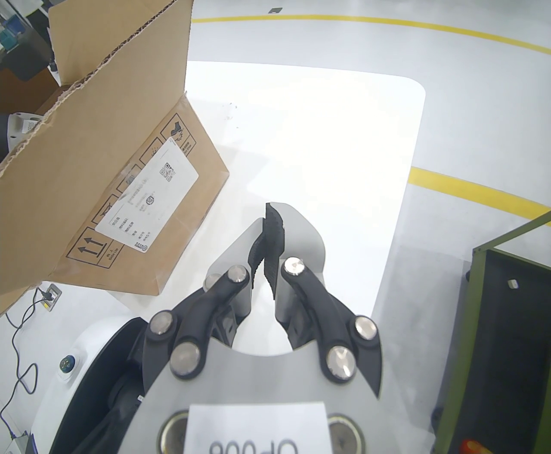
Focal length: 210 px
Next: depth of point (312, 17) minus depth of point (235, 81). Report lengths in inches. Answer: approximately 47.8 inches
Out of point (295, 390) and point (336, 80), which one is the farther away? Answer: point (336, 80)
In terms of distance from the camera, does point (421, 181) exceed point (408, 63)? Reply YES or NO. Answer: NO
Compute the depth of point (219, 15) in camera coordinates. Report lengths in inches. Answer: approximately 80.2 inches
